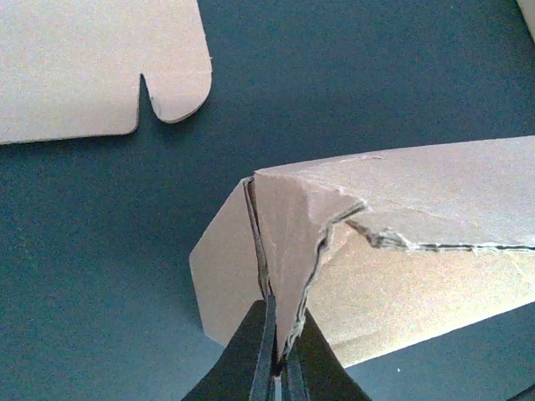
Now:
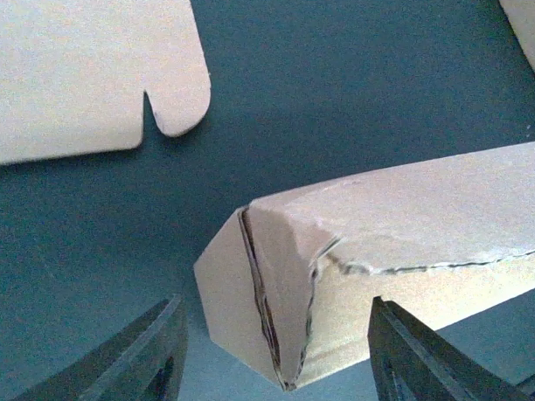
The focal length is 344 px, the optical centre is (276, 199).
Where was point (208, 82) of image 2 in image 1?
[209, 67]
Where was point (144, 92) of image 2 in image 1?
[141, 74]
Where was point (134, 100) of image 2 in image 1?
[130, 82]
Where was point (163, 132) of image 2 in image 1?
[159, 117]
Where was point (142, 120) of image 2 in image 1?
[138, 105]
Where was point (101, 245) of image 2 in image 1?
[91, 237]
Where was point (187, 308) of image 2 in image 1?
[182, 306]
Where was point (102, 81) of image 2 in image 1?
[94, 61]
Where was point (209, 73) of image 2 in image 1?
[210, 57]
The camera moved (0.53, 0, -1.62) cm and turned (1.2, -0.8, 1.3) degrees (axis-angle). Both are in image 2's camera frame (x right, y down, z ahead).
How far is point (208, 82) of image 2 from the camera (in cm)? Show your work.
Same point in image 1: (209, 67)
Lens distortion: small
With the camera's turn undone = (209, 67) rotated by (-1.2, 0.8, -1.3) degrees = (212, 77)
Parallax in y = 77 - 82 = -5 px, too small to triangulate
Estimated depth ~ 32.4 cm
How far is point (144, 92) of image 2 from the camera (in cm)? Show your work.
Same point in image 1: (141, 74)
Lens distortion: small
With the camera's turn undone = (141, 74) rotated by (-1.2, 0.8, -1.3) degrees = (145, 86)
Parallax in y = 86 - 92 = -6 px, too small to triangulate
Estimated depth ~ 30.4 cm
